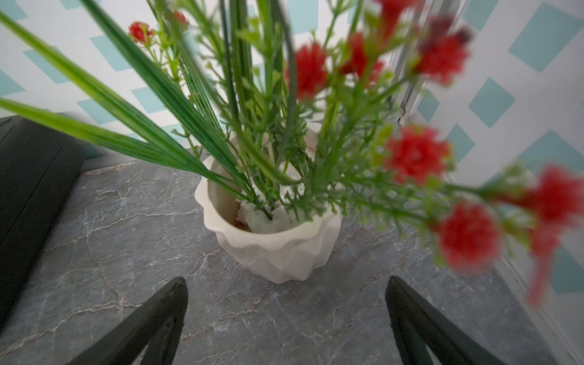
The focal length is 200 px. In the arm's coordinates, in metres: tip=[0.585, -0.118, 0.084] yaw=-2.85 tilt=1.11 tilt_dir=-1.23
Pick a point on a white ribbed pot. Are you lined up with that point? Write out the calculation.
White ribbed pot: pixel (283, 256)
Spot straight below the gripper: (297, 310)
Gap right in the image ≈ -0.003 m
Gap up in the image ≈ 0.014 m
Image right, in the arm's axes = (cos(yaw), sin(yaw)) = (cos(-2.85), sin(-2.85)) = (-0.958, -0.287)
Image up, in the arm's axes = (-sin(yaw), cos(yaw)) = (0.287, -0.958)
Move = gap right × image right + gap up × image up = -0.003 × (-0.958, -0.287) + 0.014 × (0.287, -0.958) = (0.007, -0.013) m
Goal = tip + move = (0.585, -0.118) + (0.007, -0.013) = (0.592, -0.131) m
Length of the move = √(0.007² + (-0.013)²) = 0.015 m
Lined up (within 0.02 m)? 0.015 < 0.02, so yes
